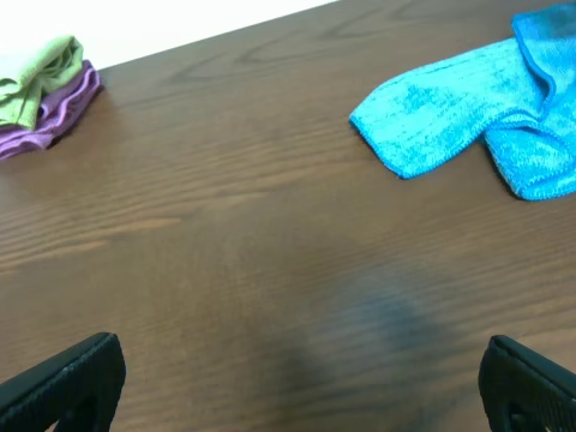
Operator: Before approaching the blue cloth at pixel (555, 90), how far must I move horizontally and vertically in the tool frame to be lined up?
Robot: right by 20.4 centimetres, then up by 2.7 centimetres
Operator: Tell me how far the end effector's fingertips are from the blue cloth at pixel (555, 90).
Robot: 32.4 centimetres
